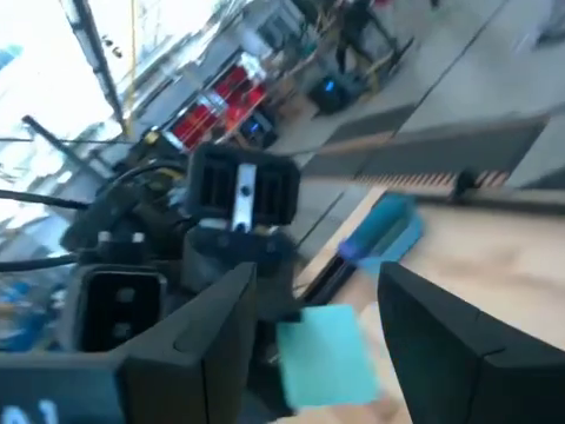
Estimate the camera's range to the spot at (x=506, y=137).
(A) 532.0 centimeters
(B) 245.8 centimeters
B
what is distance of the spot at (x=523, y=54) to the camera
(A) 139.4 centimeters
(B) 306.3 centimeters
B
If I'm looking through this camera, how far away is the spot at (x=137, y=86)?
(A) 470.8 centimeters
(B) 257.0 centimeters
A
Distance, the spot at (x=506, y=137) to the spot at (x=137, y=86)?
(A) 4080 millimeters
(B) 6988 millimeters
A
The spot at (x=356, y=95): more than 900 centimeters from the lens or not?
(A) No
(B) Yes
A
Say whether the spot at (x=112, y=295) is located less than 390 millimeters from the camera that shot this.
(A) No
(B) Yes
B
